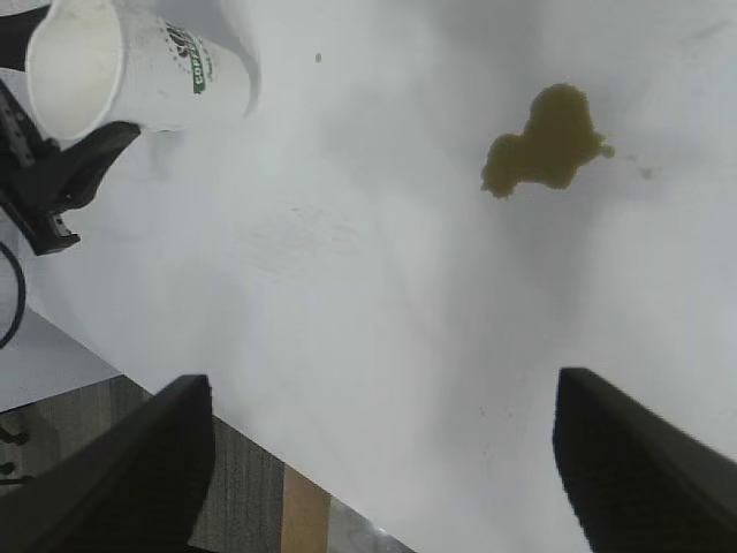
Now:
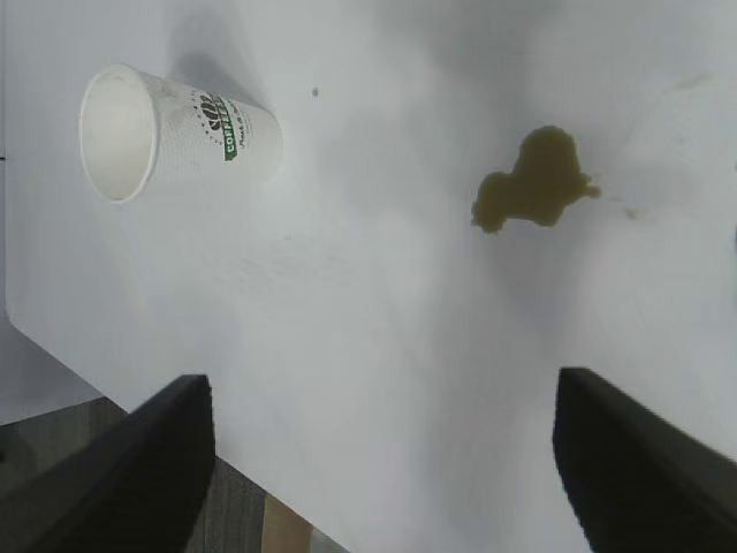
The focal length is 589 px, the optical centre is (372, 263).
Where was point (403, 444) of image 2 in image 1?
[418, 413]
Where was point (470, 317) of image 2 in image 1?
[482, 284]
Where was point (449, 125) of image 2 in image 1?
[456, 87]
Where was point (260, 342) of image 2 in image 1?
[272, 316]
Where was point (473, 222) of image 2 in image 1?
[483, 187]
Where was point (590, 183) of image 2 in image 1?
[603, 142]
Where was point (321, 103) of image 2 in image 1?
[323, 67]
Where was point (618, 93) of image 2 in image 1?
[632, 46]
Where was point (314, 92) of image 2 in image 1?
[317, 58]
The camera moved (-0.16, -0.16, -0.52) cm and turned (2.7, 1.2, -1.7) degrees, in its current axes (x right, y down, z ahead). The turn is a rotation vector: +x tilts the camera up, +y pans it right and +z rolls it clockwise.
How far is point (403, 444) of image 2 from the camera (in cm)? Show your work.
Same point in image 1: (418, 413)
Lens distortion: small
With the camera's turn undone = (418, 413) rotated by (-2.7, -1.2, 1.7) degrees = (401, 444)
Shift in x = 401 - 403 = -2 px, too small to triangulate
Estimated depth ≈ 38.5 cm
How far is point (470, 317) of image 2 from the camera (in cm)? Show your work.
Same point in image 1: (482, 284)
Lens distortion: small
With the camera's turn undone = (482, 284) rotated by (-2.7, -1.2, 1.7) degrees = (469, 315)
Shift in y = 315 - 317 = -2 px, too small to triangulate
Estimated depth ≈ 35.0 cm
